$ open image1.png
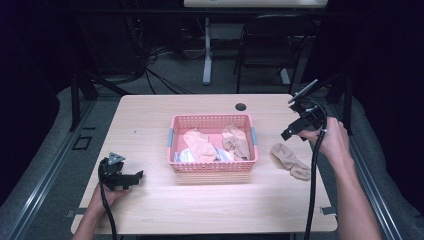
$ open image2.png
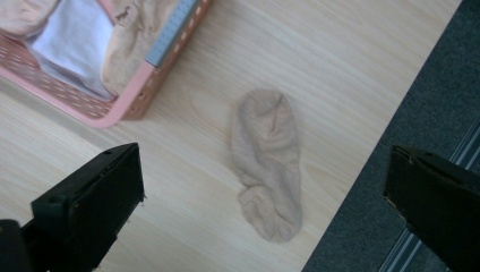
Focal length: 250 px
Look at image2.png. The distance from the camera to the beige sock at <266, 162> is 11in.
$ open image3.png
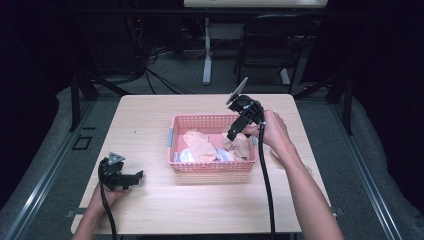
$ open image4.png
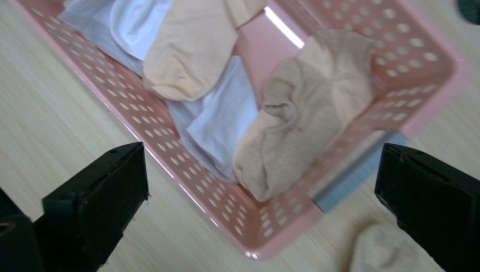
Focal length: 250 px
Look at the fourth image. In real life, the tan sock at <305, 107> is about 5in long.
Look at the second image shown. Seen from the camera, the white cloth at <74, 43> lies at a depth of 10in.
